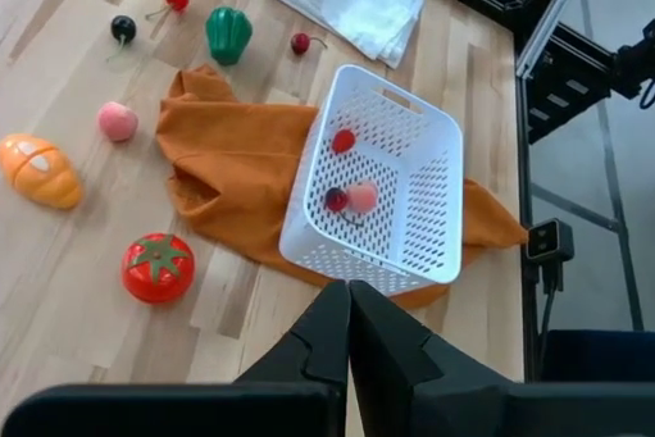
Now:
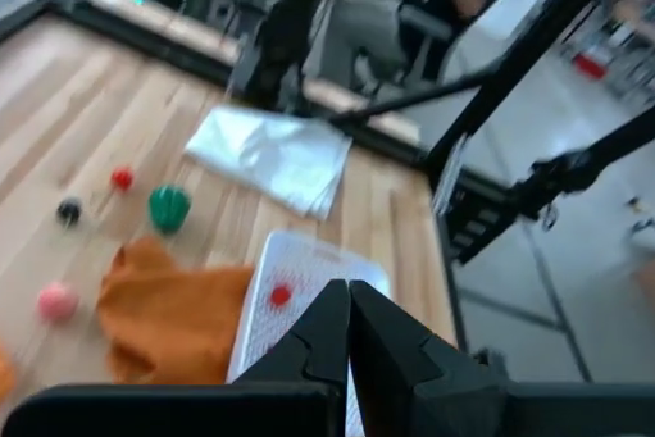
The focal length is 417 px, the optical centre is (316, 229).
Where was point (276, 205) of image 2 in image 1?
[343, 45]
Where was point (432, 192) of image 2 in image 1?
[517, 52]
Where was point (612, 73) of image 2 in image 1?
out of view
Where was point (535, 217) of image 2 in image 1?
[630, 94]
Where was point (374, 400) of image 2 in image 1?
on the gripper
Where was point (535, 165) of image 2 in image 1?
[649, 27]
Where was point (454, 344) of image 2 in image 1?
[517, 215]
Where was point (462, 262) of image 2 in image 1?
[532, 139]
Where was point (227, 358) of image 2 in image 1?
[286, 197]
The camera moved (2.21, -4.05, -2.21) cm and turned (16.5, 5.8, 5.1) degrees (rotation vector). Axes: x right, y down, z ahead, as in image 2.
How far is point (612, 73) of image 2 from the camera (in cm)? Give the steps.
In image 1: out of view, so can't triangulate
Depth ≈ 540.0 cm
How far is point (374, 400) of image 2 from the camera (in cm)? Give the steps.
In image 1: it moves with the camera, so can't triangulate
Depth ≈ 7.8 cm
